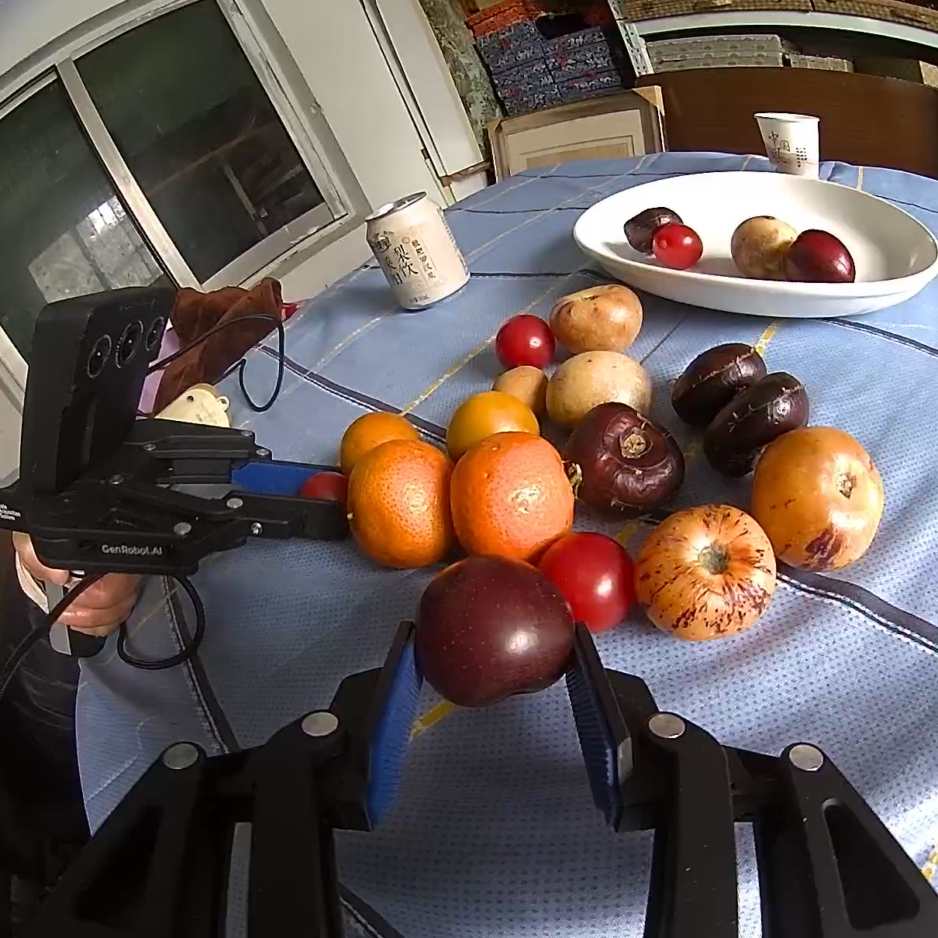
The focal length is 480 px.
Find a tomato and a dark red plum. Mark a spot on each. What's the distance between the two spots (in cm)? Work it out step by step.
Tomato: at (324, 487), depth ≈ 20.0 cm
Dark red plum: at (494, 630), depth ≈ 10.1 cm
Gap in the image plane ≈ 8.4 cm
Depth gap = 20.0 - 10.1 = 9.9 cm
Total distance = √(gap in the image plane² + depth gap²) = √(8.4² + 9.9²) = 13.0 cm
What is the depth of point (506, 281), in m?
0.347
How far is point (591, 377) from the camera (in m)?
0.179
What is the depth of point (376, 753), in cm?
7.3
